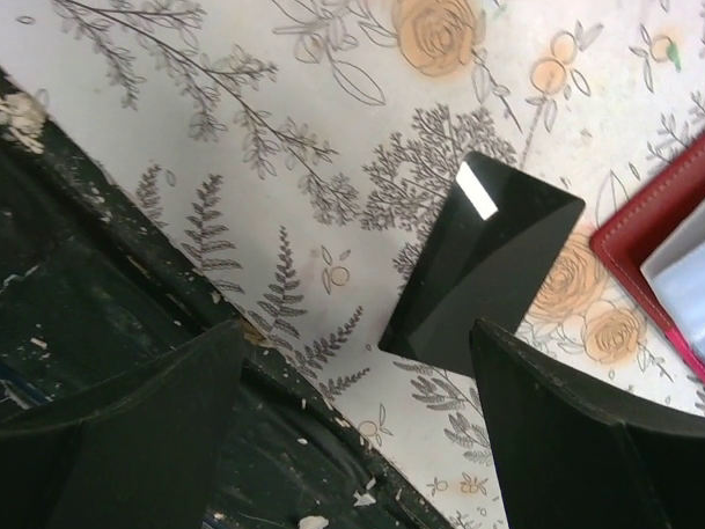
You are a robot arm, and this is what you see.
Looking through the camera, point (x=278, y=318) is about 6.9 inches away.
For point (x=696, y=403) versus point (x=70, y=414), the deeper object is point (x=696, y=403).
From the lens, point (x=471, y=166) is about 6.5 inches away.
The range from the camera to point (x=623, y=120) is 6.5 inches.
From point (x=70, y=414) to point (x=278, y=318) it is 4.1 inches.
